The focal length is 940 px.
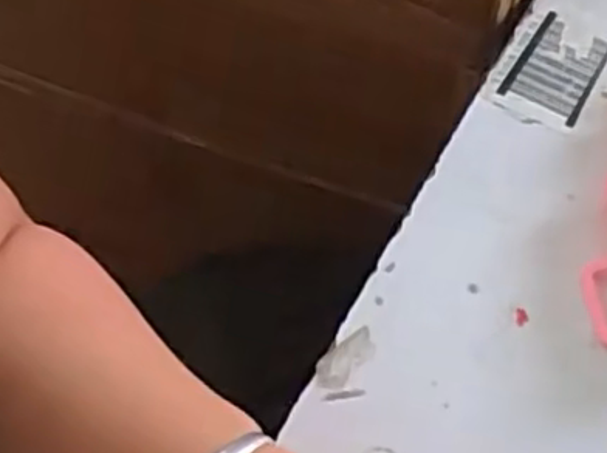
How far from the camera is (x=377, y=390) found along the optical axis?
351mm

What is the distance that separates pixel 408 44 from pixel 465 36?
0.117ft

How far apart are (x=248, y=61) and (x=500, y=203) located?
0.759 feet

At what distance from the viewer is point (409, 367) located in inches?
14.05

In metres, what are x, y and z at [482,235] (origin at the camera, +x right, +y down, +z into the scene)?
(0.075, 0.004, 0.390)

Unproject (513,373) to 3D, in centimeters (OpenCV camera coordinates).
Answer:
(8.0, 5.6, 35.7)

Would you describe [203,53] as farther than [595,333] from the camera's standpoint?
Yes

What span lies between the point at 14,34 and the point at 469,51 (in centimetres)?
30.9

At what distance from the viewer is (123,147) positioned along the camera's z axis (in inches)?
26.17

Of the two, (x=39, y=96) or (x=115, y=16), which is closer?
(x=115, y=16)

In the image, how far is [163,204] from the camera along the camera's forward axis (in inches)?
26.77

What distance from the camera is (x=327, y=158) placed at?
609mm

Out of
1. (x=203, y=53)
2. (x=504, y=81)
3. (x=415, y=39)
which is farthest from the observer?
(x=203, y=53)

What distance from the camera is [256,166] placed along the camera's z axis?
2.081 ft

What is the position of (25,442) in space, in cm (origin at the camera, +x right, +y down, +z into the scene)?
(-8.9, 6.9, 31.1)

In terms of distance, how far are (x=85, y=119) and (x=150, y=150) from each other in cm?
4.9

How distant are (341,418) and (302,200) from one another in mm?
308

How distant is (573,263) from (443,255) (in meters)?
0.055

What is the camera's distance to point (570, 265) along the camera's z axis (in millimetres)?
385

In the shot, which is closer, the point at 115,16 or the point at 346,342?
the point at 346,342

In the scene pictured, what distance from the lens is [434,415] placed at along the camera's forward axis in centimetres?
34.6

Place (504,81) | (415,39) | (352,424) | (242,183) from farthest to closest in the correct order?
(242,183) > (415,39) > (504,81) > (352,424)

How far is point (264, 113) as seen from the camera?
0.604 m
